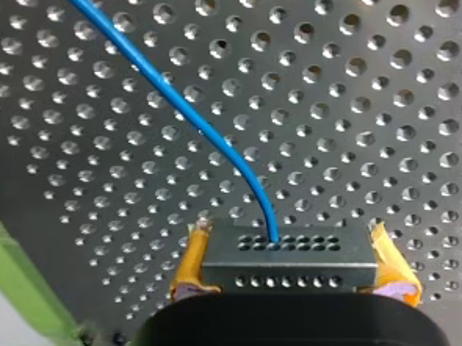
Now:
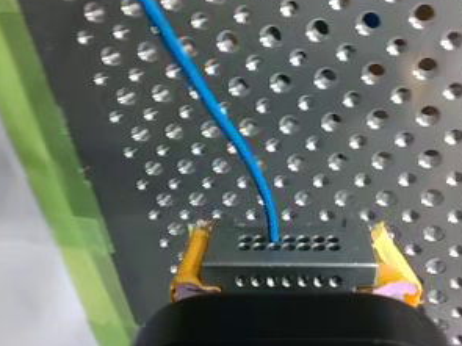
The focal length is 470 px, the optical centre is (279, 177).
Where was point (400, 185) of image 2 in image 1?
[227, 32]
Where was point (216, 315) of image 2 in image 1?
on the gripper
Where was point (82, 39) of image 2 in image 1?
out of view
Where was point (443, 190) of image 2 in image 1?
[269, 30]
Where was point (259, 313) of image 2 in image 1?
on the gripper
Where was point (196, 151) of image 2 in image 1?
[14, 25]
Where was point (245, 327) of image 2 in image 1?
on the gripper
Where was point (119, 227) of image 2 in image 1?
out of view
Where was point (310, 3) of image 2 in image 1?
out of view
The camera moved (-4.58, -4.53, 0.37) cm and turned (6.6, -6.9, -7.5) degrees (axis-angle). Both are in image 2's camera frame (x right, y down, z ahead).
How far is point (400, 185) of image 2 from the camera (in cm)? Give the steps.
Match in image 1: (227, 32)
Lens distortion: small
Corrected for the turn = (227, 32) rotated by (-6.6, 6.9, 7.5) degrees = (300, 88)
Shift in x = 300 - 400 = -100 px
Pixels from centre = 300 - 279 = 21 px
Depth = (focal length * move right - pixels from centre * move ahead) / shift = (470 * (-4.58) - 21 * 0.37) / (-100) = (-2152.6 - 7.77) / (-100) = -2160.37 / (-100) = 21.6 cm
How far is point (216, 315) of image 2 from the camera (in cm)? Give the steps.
Match in image 1: it moves with the camera, so can't triangulate
Estimated depth ~ 8.2 cm
